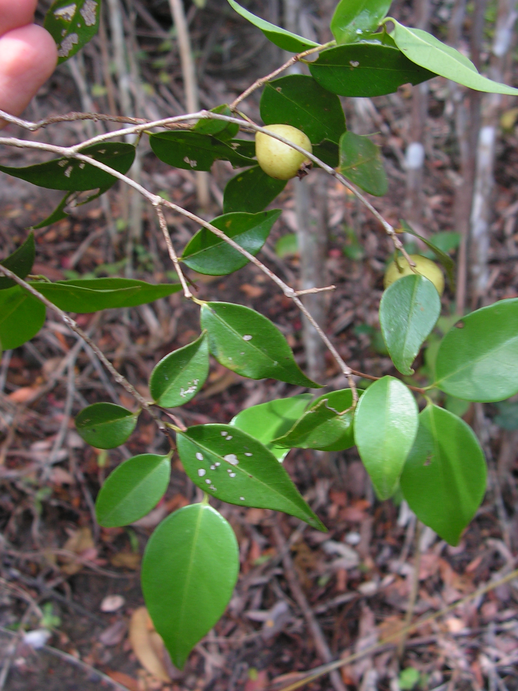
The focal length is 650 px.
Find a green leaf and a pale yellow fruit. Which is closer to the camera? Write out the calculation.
Green leaf: at (189, 576), depth ≈ 19.2 cm
Pale yellow fruit: at (419, 269), depth ≈ 21.8 cm
Depths: 19.2 < 21.8
Answer: green leaf
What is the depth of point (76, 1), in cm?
22.6
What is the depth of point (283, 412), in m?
0.216
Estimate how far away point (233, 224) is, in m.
0.210
